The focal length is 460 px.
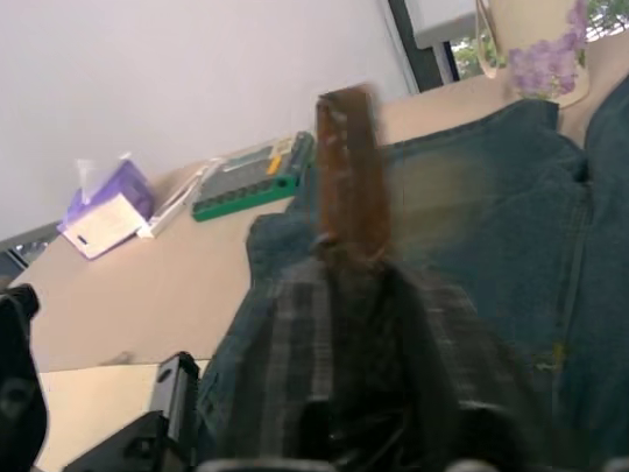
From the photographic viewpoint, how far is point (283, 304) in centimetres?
7.7

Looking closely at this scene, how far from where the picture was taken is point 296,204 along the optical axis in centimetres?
46.1

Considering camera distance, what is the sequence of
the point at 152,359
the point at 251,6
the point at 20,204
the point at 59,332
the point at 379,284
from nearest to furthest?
1. the point at 379,284
2. the point at 152,359
3. the point at 59,332
4. the point at 251,6
5. the point at 20,204

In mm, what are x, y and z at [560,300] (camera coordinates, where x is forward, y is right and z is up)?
(245, 135, -35)

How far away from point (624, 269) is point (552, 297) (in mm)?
40

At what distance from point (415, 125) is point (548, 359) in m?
0.326

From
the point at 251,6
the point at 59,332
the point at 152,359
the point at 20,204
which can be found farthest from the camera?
the point at 20,204

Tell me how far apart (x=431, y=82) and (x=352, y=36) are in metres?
0.152

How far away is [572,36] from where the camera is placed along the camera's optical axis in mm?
368

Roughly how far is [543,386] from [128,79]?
88.3 cm

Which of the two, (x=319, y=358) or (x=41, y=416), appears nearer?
(x=319, y=358)

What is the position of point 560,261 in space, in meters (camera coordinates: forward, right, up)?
(0.261, 0.144, -0.015)

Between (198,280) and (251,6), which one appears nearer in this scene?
(198,280)

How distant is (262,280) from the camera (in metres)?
0.382

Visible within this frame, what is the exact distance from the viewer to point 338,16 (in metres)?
0.726

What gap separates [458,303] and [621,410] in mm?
172

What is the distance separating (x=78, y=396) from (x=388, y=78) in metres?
0.636

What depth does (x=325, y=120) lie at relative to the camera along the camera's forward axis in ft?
0.346

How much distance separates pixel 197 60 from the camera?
2.685ft

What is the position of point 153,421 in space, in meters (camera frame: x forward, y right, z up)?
(0.130, -0.045, -0.052)

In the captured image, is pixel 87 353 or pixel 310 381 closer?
pixel 310 381

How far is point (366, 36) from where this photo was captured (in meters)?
0.733

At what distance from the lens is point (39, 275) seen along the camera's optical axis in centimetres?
63.9
